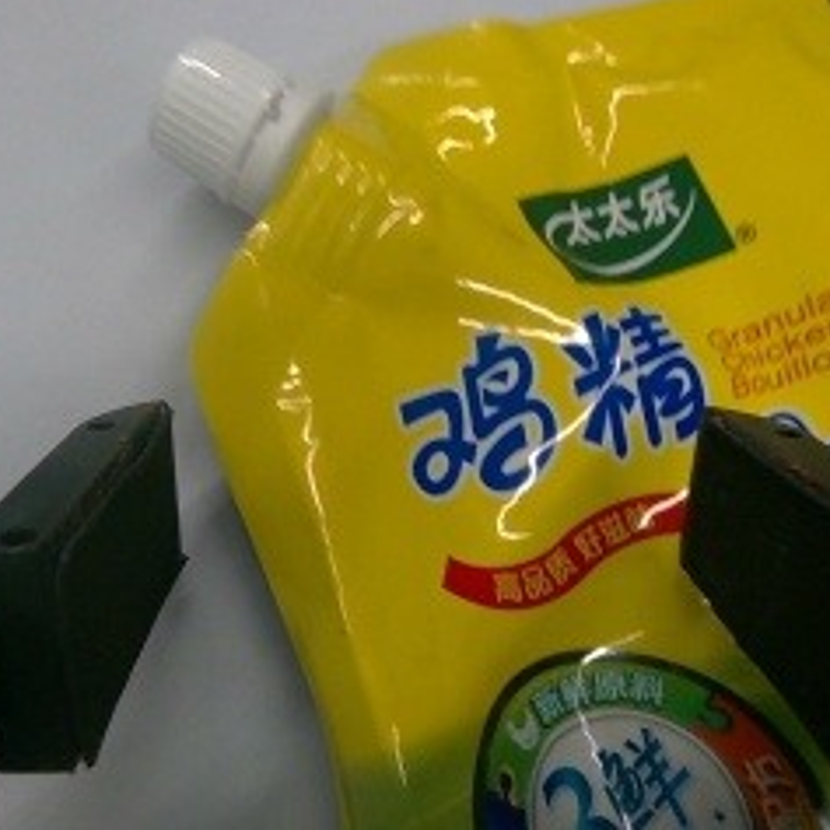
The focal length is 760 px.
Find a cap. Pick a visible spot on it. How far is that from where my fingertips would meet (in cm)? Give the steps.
Where the fingertips would meet: at (422, 460), depth ≈ 11.4 cm
Cap: at (236, 117), depth ≈ 10.7 cm
Forward = object depth − fingertip depth = 10.7 − 11.4 = -0.7 cm
Right of the fingertips ≈ -2.7 cm
Down from the fingertips ≈ -4.9 cm
Distance = √(forward² + right² + down²) = √((-0.7)² + (-2.7)² + (-4.9)²) = 5.6 cm
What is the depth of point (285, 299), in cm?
10.7
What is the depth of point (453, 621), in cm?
9.7
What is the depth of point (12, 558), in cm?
6.1
